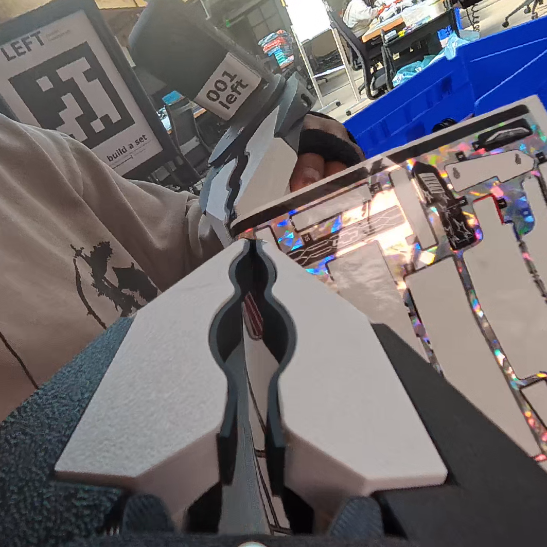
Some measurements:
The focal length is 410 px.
Q1. Guess how far the spot at pixel (x=392, y=115) is from the lens. (in centimetres) No need to be exact. Leave out the unit.
A1. 58

Q2. Can you tell if the spot at pixel (x=43, y=242) is closer to the camera than the spot at pixel (x=144, y=287)? Return a boolean.
A2. True

Q3. depth from camera for the spot at pixel (x=248, y=247)
(in centimetres) No need to be exact. Leave out the unit.
A3. 13

Q4. Which is closer: the spot at pixel (x=95, y=226), the spot at pixel (x=343, y=428)?
A4. spot at pixel (x=343, y=428)

Q5. What distance separates the spot at pixel (x=364, y=135) from the camera (centimetres)? No need to be exact. Leave out the unit.
A5. 56

Q6. How far would I have to move to get from the spot at pixel (x=144, y=287) to the spot at pixel (x=43, y=242) in a straight line (centimetres)? No need to be exact. Leave out the unit.
A6. 10

